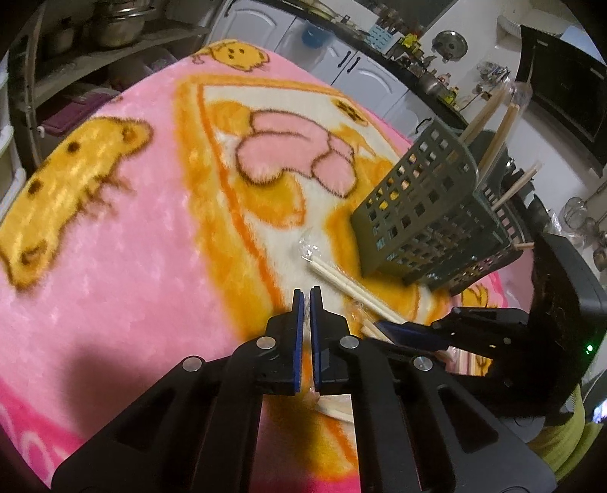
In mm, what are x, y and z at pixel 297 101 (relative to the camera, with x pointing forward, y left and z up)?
(311, 8, 222)

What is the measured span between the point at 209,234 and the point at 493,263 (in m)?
0.28

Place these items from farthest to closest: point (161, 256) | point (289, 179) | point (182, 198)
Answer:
point (289, 179), point (182, 198), point (161, 256)

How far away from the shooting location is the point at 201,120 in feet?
0.59

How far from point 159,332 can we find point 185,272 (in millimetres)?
36

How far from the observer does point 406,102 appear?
1.14 m

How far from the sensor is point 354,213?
0.22 m

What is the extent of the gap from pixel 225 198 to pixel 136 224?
0.06 metres

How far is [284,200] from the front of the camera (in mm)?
182

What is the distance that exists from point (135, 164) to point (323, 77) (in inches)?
55.85

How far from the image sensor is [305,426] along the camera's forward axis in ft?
0.34

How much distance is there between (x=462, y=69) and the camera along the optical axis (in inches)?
48.11

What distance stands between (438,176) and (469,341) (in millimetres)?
124

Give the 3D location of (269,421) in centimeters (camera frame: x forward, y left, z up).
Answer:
(9.6, 1.8, -9.1)

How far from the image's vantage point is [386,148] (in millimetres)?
400

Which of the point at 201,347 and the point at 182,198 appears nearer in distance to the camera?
the point at 201,347

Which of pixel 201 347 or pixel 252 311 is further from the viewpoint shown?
pixel 252 311

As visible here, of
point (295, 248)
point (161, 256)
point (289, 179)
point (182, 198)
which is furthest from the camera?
point (289, 179)

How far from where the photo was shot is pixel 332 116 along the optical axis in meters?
0.34

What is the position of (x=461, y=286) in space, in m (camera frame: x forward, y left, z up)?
(0.245, -0.198, -0.052)

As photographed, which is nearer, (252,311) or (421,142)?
(252,311)

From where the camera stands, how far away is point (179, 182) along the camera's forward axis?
14.0cm

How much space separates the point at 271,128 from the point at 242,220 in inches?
5.23
